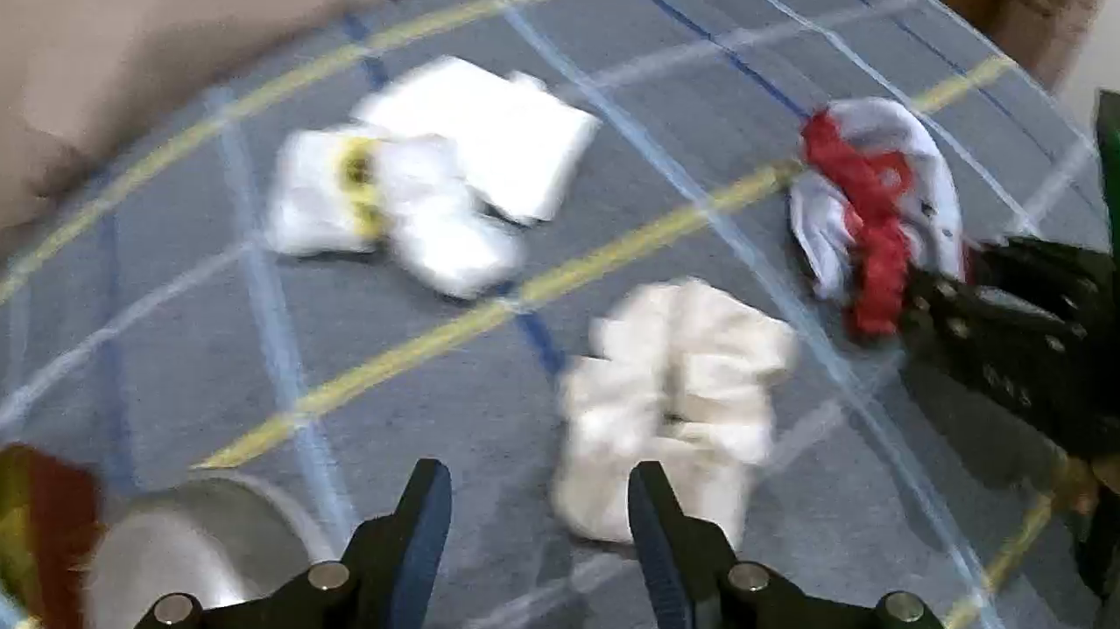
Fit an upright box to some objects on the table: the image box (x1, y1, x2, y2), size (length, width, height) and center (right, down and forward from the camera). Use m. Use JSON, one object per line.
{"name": "white cloth", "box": [376, 136, 523, 299], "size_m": [0.066, 0.042, 0.047], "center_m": [-0.051, -0.036, 0.219]}
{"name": "white cloth", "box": [265, 125, 380, 256], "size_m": [0.060, 0.048, 0.050], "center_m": [-0.107, -0.055, 0.228]}

